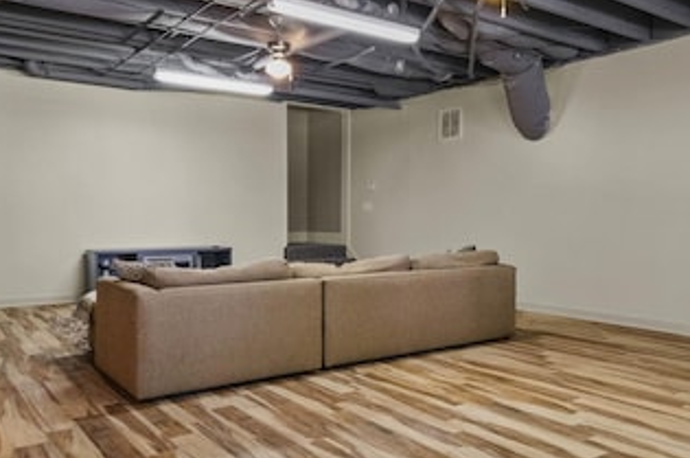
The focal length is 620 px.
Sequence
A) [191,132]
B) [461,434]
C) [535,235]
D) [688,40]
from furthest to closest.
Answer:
1. [191,132]
2. [535,235]
3. [688,40]
4. [461,434]

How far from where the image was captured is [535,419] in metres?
3.24

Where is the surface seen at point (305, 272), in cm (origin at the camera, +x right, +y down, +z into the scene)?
(-26, 29, 432)

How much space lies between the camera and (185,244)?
8.15 meters

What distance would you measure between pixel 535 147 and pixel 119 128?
4.91m

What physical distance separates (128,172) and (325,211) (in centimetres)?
346

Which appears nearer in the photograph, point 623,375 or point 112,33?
point 623,375

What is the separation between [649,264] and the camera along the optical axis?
5.49m

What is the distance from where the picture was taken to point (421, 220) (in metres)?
8.16

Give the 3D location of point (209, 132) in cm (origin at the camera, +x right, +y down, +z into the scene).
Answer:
(-175, -128, 822)

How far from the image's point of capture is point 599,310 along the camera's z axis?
592cm

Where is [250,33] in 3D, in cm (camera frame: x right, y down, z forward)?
(-81, -173, 544)

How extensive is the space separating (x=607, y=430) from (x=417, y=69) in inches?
186

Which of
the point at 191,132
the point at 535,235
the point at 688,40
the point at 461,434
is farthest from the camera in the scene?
the point at 191,132

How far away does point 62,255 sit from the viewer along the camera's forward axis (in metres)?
7.40

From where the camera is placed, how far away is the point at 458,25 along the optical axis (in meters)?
4.99

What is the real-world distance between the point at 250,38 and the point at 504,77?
251 cm

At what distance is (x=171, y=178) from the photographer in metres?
8.03

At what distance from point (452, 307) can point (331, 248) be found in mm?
4022

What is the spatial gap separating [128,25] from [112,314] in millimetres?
2760

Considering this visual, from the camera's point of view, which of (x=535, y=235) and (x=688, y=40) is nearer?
(x=688, y=40)

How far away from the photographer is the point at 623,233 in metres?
5.69

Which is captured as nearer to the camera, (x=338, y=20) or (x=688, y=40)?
(x=338, y=20)
